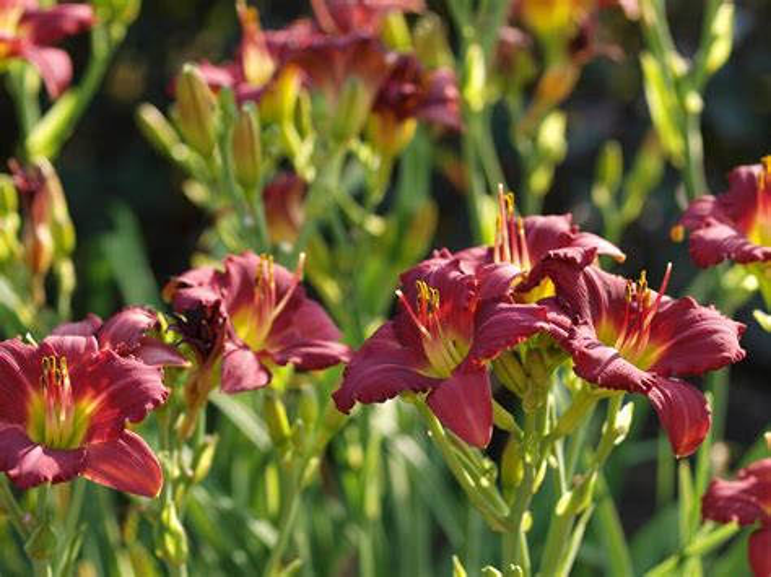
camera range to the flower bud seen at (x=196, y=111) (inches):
51
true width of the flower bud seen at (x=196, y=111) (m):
0.02
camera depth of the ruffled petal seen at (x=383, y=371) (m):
1.06
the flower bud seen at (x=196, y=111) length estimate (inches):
2
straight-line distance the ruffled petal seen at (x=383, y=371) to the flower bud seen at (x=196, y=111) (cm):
30
